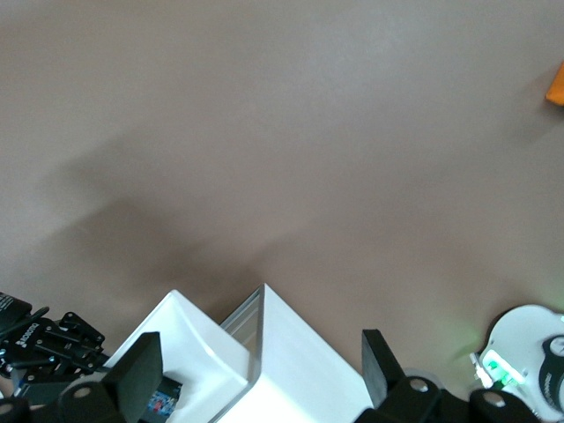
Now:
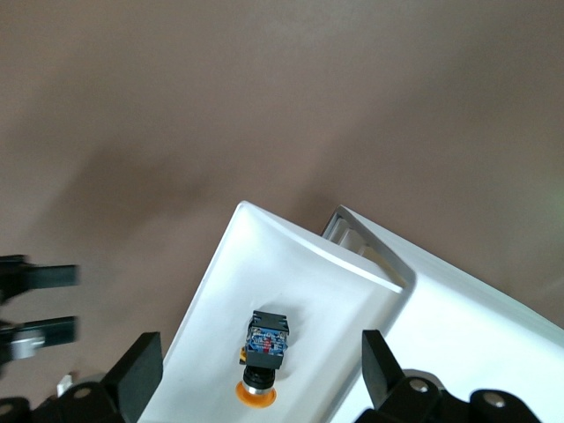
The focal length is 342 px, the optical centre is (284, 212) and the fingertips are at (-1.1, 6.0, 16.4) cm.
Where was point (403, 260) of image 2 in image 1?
[262, 358]
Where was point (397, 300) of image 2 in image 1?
[240, 391]
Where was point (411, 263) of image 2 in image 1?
[265, 363]
